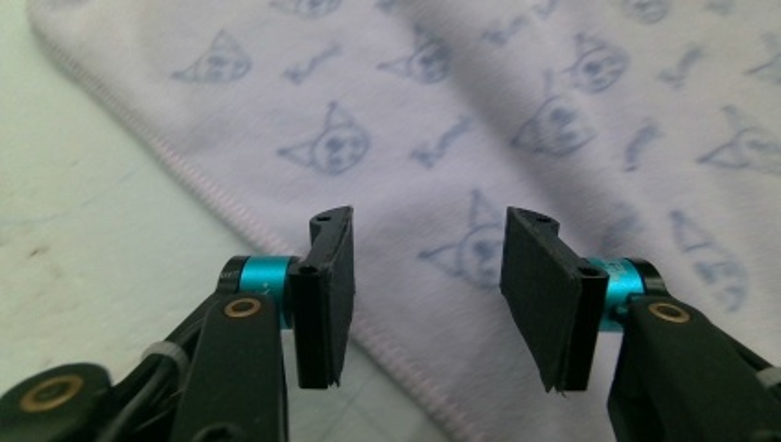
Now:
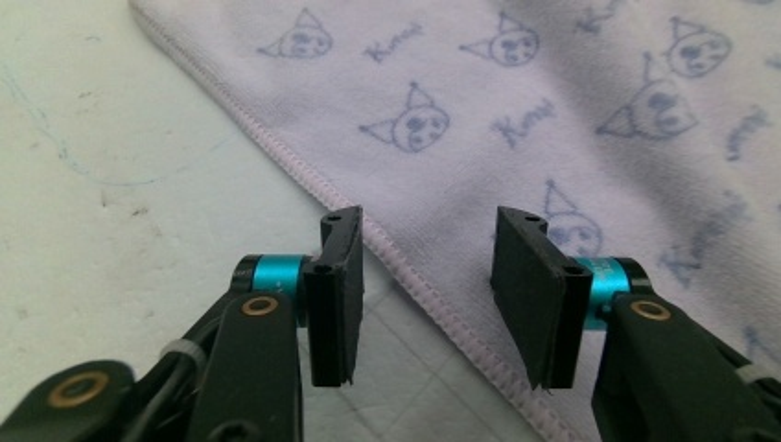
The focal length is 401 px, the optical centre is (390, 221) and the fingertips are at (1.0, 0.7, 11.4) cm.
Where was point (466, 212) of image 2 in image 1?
[390, 231]
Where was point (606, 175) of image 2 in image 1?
[525, 187]
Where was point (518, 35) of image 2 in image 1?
[434, 51]
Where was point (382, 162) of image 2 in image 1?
[302, 186]
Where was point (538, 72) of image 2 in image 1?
[454, 88]
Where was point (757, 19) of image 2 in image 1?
[651, 35]
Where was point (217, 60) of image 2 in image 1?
[129, 86]
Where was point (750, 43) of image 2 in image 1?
[644, 58]
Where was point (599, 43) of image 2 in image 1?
[505, 60]
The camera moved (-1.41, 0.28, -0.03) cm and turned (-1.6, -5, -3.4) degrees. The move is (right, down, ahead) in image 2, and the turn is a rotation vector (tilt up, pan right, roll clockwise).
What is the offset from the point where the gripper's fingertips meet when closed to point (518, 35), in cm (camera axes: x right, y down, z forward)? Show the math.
In image 1: (434, 51)
Lens distortion: small
Corrected for the turn = (434, 51) rotated by (1.6, 5, 3.4) degrees = (481, 39)
Disparity in x = 481 - 518 = -37 px
Pixels from centre = 481 - 390 = 91 px
Depth = (focal length × move right - pixels from centre × move ahead) / disparity = (401 × (-1.41) - 91 × (-0.03)) / (-37) = (-565.41 - (-2.73)) / (-37) = -562.68 / (-37) = 15.2 cm
Right of the camera = (x - centre x) × depth / focal length = (518 - 390) × 15.2 / 401 = 4.9 cm
Down from the camera = (y - centre y) × depth / focal length = (35 - 221) × 15.2 / 401 = -7.1 cm
From the fingertips = (right, down, depth) - fingertips = (4.9, -7.1, 15.2) - (1.0, 0.7, 11.4) = (3.9, -7.8, 3.8) cm
Between the fingers? no
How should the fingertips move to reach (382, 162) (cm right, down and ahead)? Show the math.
In image 1: (302, 186)
Lens distortion: small
Corrected for the turn = (302, 186) rotated by (1.6, 5, 3.4) degrees = (340, 171)
Disparity in x = 340 - 382 = -42 px
Pixels from centre = 340 - 390 = -50 px
Depth = (focal length × move right - pixels from centre × move ahead) / disparity = (401 × (-1.41) - (-50) × (-0.03)) / (-42) = (-565.41 - 1.5) / (-42) = -566.91 / (-42) = 13.5 cm
Right of the camera = (x - centre x) × depth / focal length = (382 - 390) × 13.5 / 401 = -0.3 cm
Down from the camera = (y - centre y) × depth / focal length = (162 - 221) × 13.5 / 401 = -2.0 cm
From the fingertips = (right, down, depth) - fingertips = (-0.3, -2.0, 13.5) - (1.0, 0.7, 11.4) = (-1.3, -2.7, 2.1) cm
Between the fingers? no
